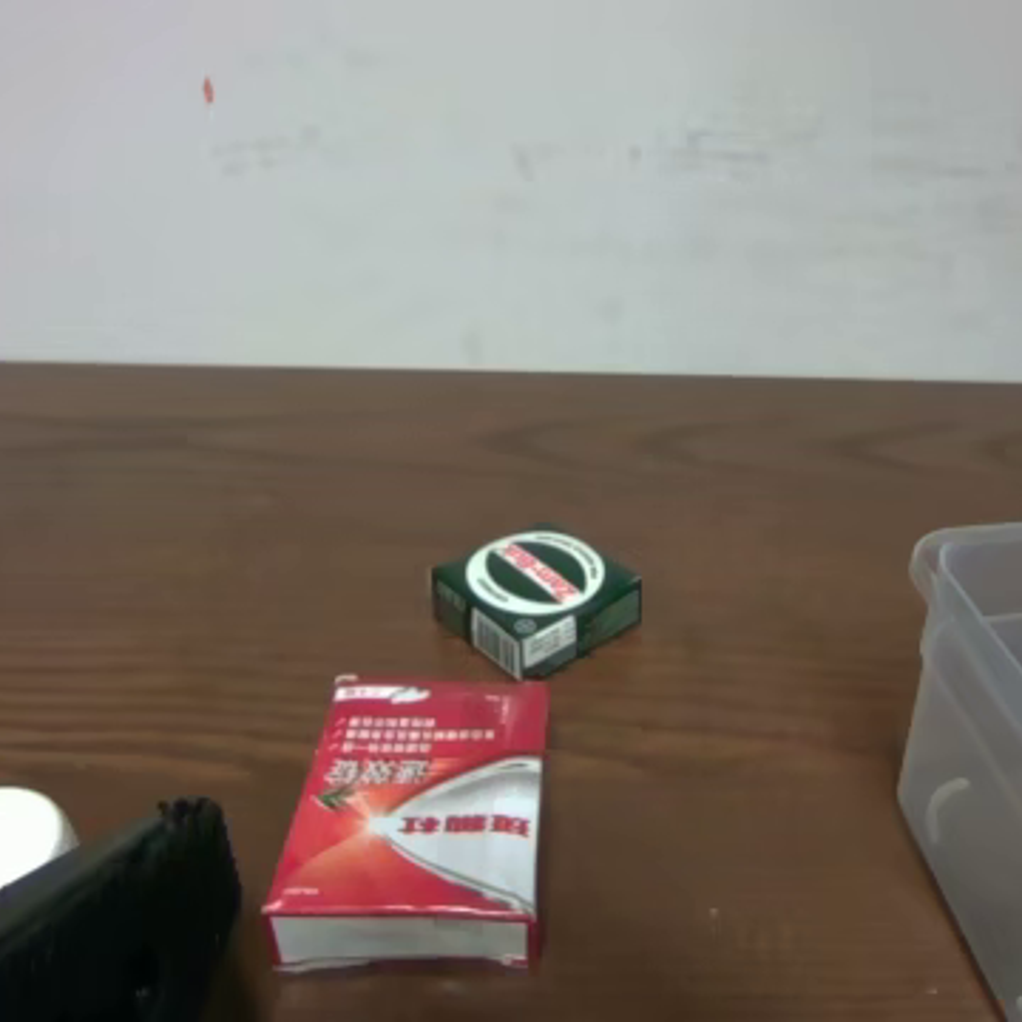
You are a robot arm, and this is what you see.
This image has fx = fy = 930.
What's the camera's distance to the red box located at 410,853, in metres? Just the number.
0.254

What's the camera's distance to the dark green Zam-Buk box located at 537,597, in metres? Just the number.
0.362

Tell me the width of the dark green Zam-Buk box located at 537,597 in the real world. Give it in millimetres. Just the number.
70

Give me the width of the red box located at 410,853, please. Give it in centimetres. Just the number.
6.9

